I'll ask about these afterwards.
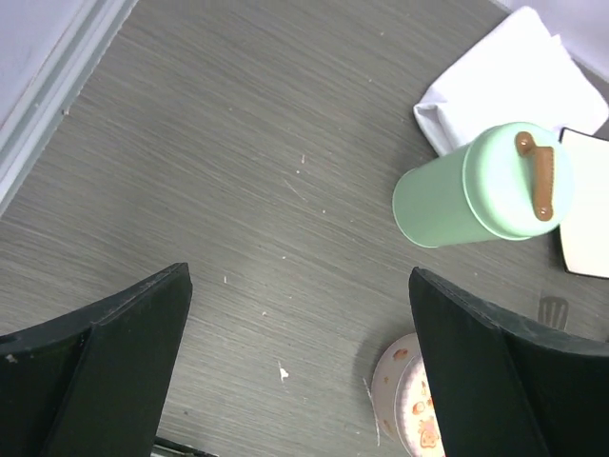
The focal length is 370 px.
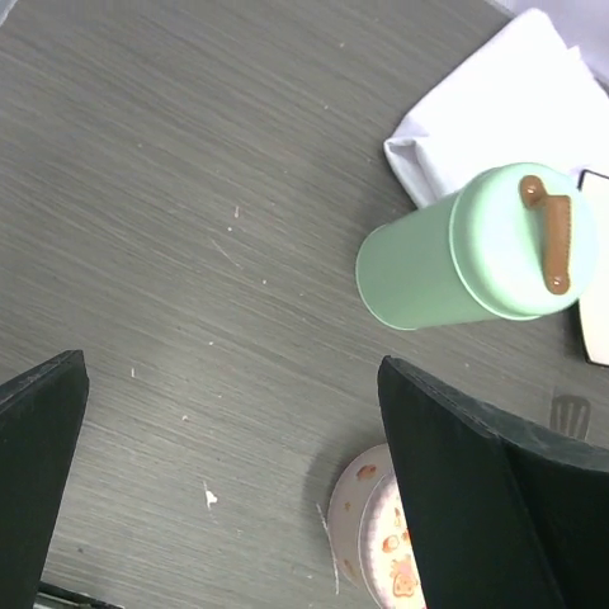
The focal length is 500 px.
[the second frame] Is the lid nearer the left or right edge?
Right

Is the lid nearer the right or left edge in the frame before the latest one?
Right

